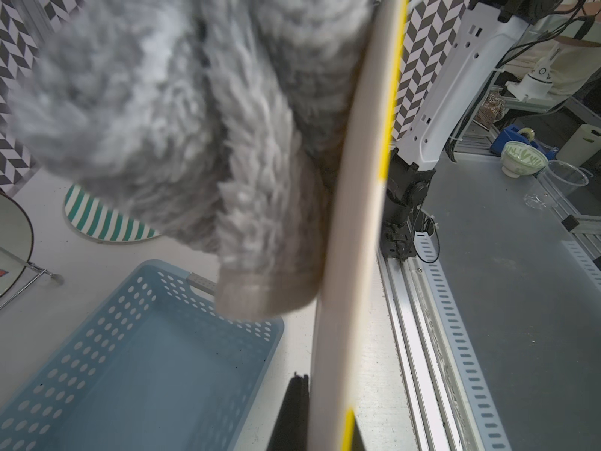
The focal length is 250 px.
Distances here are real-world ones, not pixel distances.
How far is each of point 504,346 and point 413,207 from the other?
25.0 cm

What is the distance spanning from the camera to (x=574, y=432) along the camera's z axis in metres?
0.35

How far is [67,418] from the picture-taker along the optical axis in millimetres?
281

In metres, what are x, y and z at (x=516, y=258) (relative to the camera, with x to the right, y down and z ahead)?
(0.435, 0.062, 0.524)

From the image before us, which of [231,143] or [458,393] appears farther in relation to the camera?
[458,393]

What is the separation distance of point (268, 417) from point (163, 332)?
0.18m

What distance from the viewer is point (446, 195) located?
0.61 meters

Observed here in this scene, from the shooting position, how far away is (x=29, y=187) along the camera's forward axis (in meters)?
0.49

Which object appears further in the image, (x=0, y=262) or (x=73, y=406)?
(x=0, y=262)

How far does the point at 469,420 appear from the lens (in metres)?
0.34

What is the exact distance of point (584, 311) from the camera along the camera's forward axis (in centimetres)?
47.2

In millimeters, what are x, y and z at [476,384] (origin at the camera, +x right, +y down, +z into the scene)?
(255, 217, 367)

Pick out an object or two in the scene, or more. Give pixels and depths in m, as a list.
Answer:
- blue basket (150, 371): 0.324 m
- green striped plate (99, 223): 0.451 m

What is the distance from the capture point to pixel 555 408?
364 millimetres

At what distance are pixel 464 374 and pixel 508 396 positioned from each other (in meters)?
0.07

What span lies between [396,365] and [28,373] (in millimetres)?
498

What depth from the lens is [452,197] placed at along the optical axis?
2.008 feet

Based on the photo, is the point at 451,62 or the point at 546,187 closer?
the point at 451,62
